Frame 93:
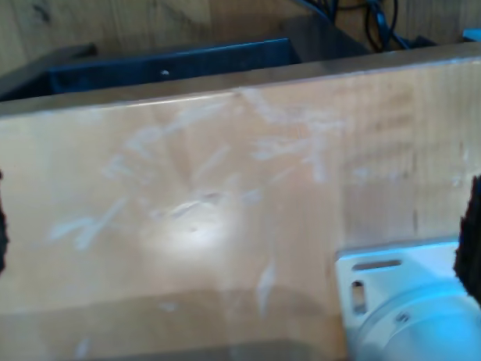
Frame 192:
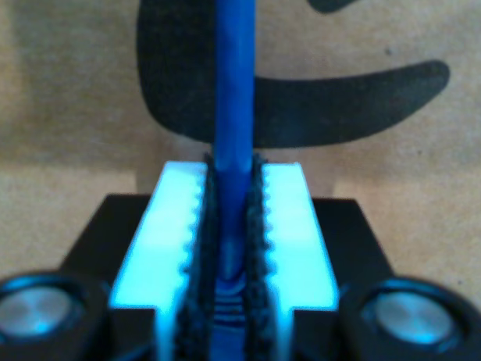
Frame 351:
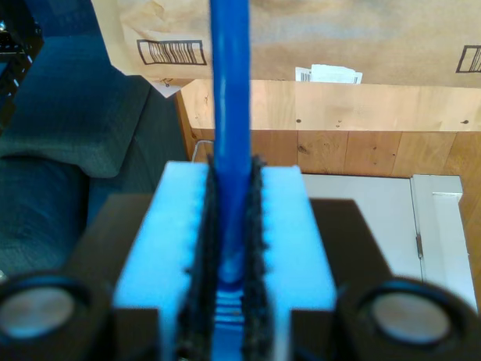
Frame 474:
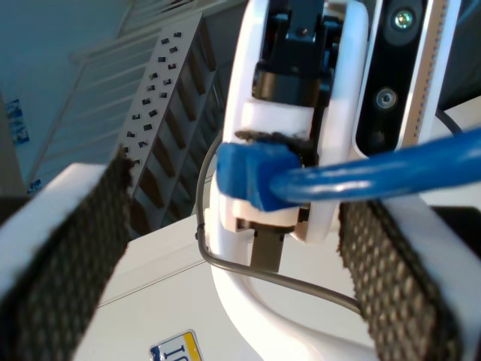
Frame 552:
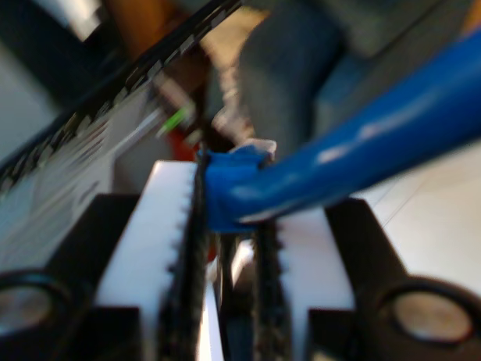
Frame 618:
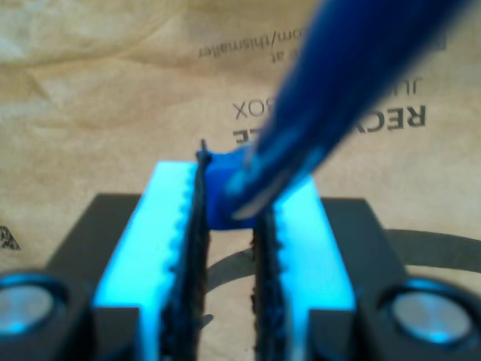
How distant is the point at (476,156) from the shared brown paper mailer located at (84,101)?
The estimated distance from the point at (476,156) to the shared brown paper mailer located at (84,101) is 18.4 centimetres.
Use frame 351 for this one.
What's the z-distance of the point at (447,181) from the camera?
By my estimate, the point at (447,181) is 202.8 centimetres from the camera.
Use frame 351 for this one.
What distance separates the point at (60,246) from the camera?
The point at (60,246) has a depth from the camera of 110.0 centimetres.
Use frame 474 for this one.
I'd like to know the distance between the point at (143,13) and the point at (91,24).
The segment joining the point at (143,13) and the point at (91,24) has a length of 36.9 centimetres.
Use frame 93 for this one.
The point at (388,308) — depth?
The photo places the point at (388,308) at a depth of 30.5 centimetres.
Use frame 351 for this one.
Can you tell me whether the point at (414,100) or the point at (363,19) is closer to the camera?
In the depth comparison of the point at (414,100) and the point at (363,19), the closer one is the point at (363,19).
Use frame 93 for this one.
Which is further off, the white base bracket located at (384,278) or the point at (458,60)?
Given the white base bracket located at (384,278) and the point at (458,60), the farther one from the lens is the white base bracket located at (384,278).
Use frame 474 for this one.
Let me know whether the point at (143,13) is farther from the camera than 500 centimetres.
no
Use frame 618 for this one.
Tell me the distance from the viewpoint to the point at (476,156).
The z-distance from the camera to the point at (476,156) is 22.4 centimetres.
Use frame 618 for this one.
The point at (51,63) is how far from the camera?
The distance from the camera to the point at (51,63) comes out to 21.1 centimetres.
